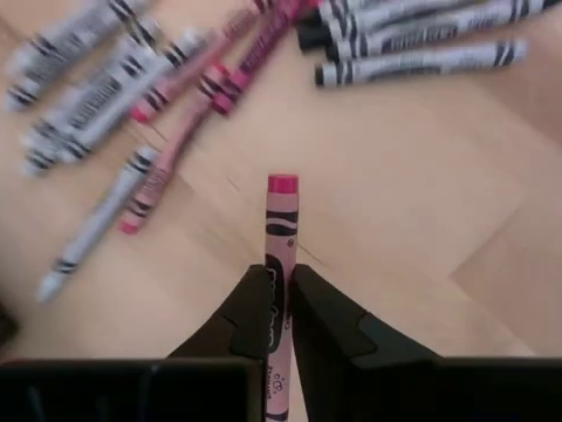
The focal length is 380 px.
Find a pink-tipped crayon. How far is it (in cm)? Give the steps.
Location: (146, 198)
Endpoints: (126, 233), (223, 65)
Size in the image = sqrt((223 - 126)**2 + (233 - 65)**2) = 194 px
True size ~ 8.3 cm
Depth = focal length * true size / size in the image = 380 * 8.3 / 194 = 16.3 cm
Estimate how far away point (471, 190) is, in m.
0.152
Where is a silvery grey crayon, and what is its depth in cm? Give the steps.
Location: (489, 54)
Endpoints: (315, 75), (526, 51)
Size in the image = sqrt((526 - 315)**2 + (75 - 51)**2) = 212 px
True size ~ 8.0 cm
Depth = focal length * true size / size in the image = 380 * 8.0 / 212 = 14.3 cm
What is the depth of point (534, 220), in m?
0.149
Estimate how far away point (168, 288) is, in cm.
17.2
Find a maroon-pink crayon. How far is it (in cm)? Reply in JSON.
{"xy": [281, 215], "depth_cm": 10.1}
